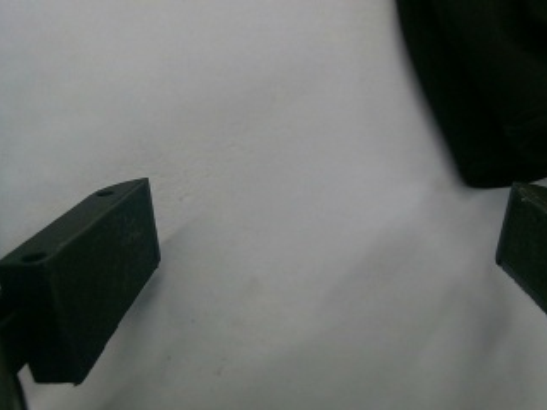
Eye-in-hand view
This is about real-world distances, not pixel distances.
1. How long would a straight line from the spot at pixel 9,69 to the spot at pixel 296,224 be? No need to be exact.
approximately 12 centimeters
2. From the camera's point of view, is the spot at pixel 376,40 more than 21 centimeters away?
nope
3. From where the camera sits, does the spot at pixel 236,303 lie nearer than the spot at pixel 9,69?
yep
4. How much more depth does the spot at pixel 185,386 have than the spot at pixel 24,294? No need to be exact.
approximately 3 centimeters
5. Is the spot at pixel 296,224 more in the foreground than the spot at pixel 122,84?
yep
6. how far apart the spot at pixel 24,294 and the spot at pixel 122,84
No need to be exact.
approximately 10 centimeters
